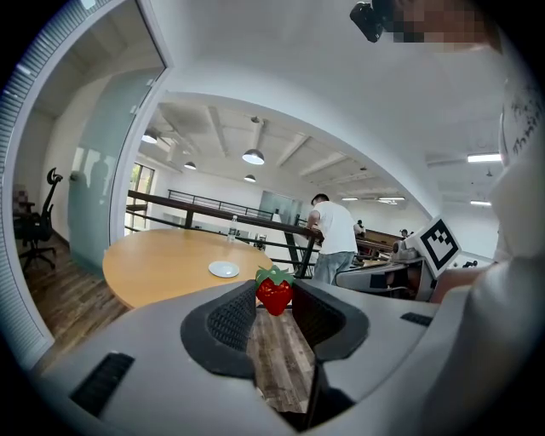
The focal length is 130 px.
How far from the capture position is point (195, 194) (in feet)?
20.402

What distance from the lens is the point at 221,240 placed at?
3.446 ft

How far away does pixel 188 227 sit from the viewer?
3.739 ft

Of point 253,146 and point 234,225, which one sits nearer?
point 234,225

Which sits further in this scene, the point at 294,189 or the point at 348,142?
the point at 294,189

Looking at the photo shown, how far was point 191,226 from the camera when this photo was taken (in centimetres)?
116.6

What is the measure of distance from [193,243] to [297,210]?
677.9 cm

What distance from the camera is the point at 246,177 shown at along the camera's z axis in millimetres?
5754

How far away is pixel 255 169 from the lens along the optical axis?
666.5 centimetres

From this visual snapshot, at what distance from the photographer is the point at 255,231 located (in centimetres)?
666.4

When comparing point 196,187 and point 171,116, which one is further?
point 196,187

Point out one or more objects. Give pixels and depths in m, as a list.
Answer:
- strawberry (273, 296): 0.102 m

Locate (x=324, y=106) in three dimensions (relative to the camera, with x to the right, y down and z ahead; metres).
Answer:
(0.645, -1.377, 1.235)

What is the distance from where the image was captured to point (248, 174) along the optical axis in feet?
21.823

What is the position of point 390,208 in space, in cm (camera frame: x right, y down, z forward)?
(571.8, -41.3, 490.3)

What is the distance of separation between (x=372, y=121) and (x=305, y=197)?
5952 mm

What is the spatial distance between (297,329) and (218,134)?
18.476 feet

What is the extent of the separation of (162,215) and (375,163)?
7591mm
